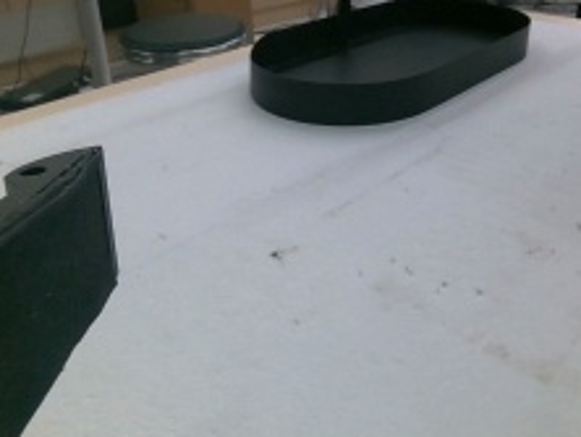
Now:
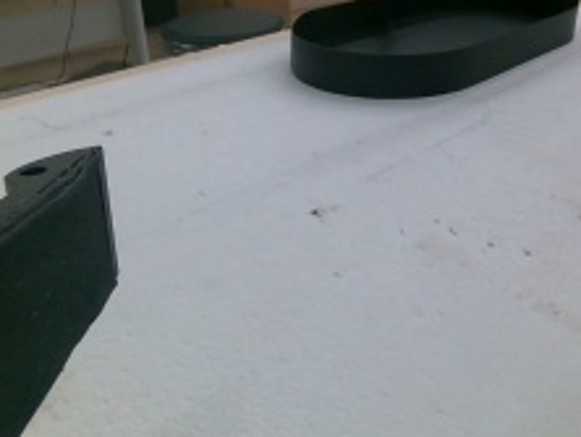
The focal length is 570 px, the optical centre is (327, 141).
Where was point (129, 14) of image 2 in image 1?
[87, 18]
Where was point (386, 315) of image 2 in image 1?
[344, 364]
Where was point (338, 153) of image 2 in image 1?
[298, 187]
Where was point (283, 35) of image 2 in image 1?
[244, 53]
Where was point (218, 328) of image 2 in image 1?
[180, 386]
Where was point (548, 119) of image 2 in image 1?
[500, 145]
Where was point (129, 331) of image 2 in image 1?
[91, 392]
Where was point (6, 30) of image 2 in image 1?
out of view
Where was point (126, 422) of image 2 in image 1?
out of view
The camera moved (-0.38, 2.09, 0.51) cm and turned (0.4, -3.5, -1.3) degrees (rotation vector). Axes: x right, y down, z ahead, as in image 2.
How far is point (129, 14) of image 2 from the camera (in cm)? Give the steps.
Match in image 1: (87, 18)
Lens distortion: small
With the camera's turn undone = (87, 18) rotated by (-0.4, 3.5, 1.3) degrees = (130, 20)
Disparity in y = 20 − 14 = 6 px, too small to triangulate
Depth ≈ 200.1 cm
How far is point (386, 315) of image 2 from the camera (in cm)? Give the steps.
Match in image 1: (344, 364)
Lens distortion: small
With the camera's turn undone = (344, 364) rotated by (-0.4, 3.5, 1.3) degrees = (374, 370)
Disparity in y = 370 − 315 = 55 px
Pixels from centre = 370 − 141 = 229 px
Depth = (focal length × move down − pixels from centre × move ahead) ÷ disparity = (570 × 2.09 − 229 × 0.51) ÷ 55 = (1191.3 − 116.79) ÷ 55 = 1074.51 ÷ 55 = 19.5 cm
